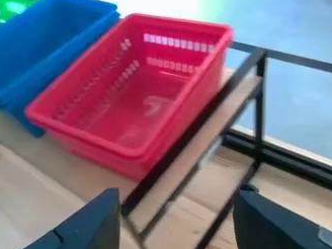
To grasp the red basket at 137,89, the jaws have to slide left.
